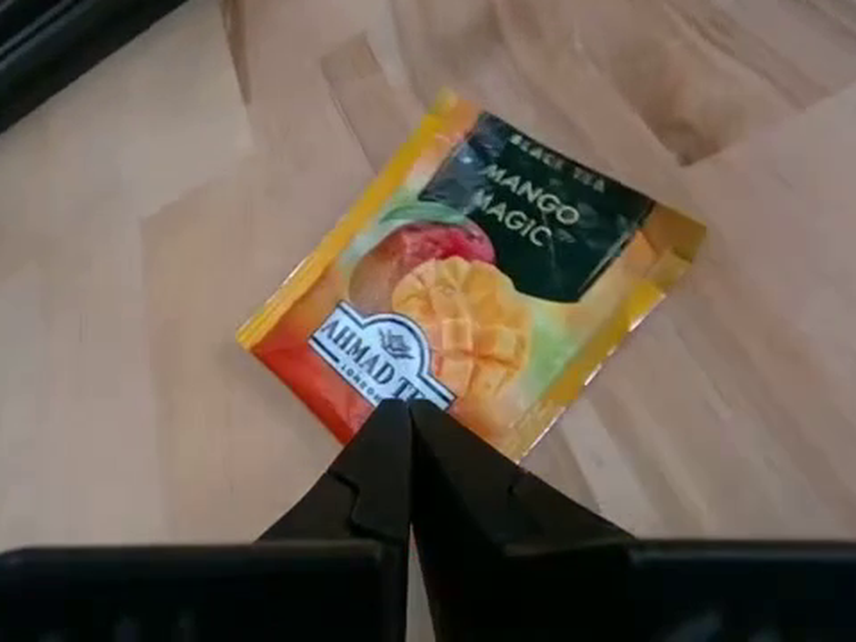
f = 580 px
Prompt: How wide do my fingers need to spread to hold the mango packet located at (x=469, y=293)? Give it in cm.
Response: 7.0 centimeters

Prompt: How much distance separates the camera from the mango packet located at (x=469, y=293)? Give it in cm.
Response: 11.0 centimeters

